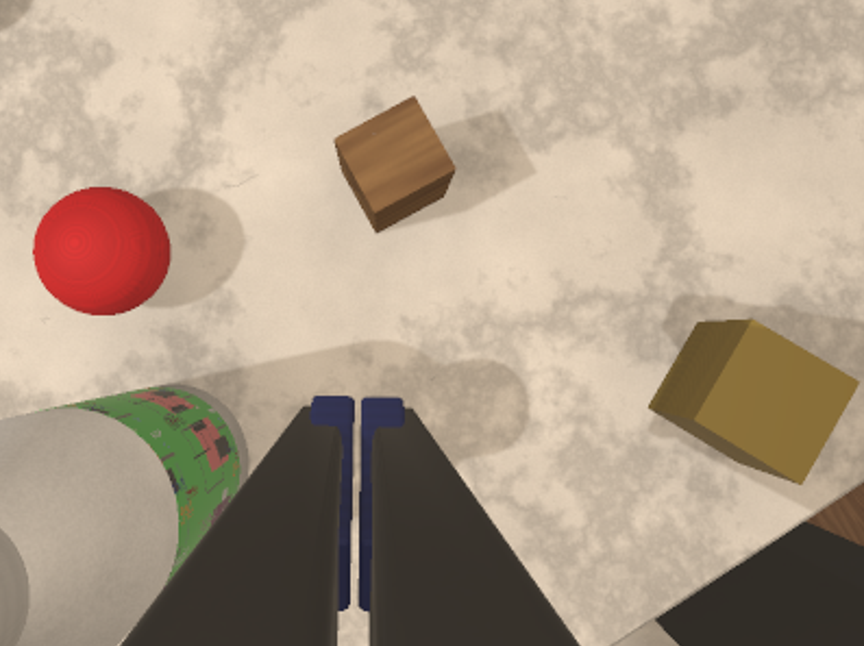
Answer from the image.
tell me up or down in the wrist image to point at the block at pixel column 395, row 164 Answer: Up
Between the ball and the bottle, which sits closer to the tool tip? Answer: The bottle
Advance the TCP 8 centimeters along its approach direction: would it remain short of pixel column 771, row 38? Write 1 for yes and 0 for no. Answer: 1
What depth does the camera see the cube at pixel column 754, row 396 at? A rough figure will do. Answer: 20 centimeters
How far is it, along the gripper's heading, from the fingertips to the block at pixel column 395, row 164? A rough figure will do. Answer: 11 centimeters
